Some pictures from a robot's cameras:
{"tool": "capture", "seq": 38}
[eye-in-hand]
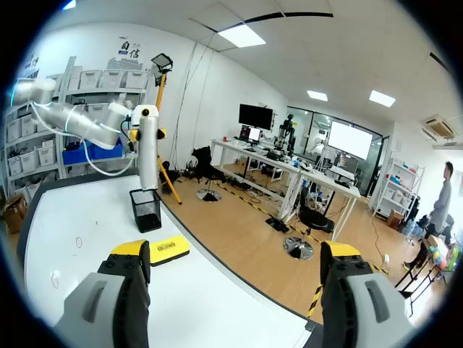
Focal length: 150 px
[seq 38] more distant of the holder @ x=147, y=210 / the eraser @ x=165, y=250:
The holder
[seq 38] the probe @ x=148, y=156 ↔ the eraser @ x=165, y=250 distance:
0.22 m
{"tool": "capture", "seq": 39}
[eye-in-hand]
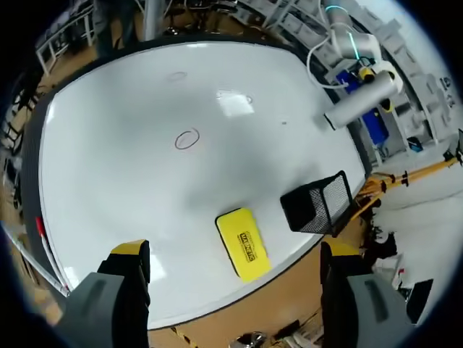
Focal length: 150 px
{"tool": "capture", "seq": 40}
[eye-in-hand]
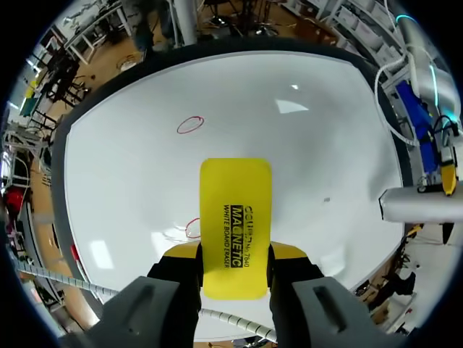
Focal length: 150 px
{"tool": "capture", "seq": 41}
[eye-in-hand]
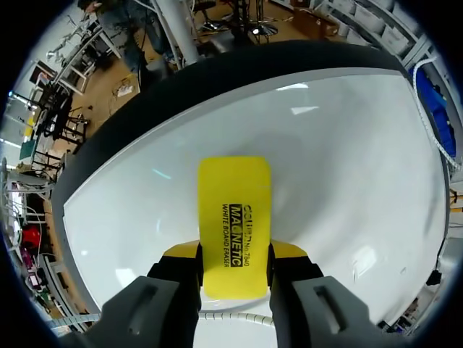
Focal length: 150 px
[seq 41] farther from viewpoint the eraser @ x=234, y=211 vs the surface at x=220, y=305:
The surface at x=220, y=305
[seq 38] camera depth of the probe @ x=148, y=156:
0.32 m
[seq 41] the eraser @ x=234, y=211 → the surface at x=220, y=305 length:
0.11 m
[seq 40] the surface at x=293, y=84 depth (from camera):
0.24 m
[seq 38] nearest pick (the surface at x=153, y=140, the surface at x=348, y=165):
The surface at x=153, y=140
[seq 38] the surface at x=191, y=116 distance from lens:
2.62 m
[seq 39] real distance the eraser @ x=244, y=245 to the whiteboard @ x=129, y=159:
0.21 m
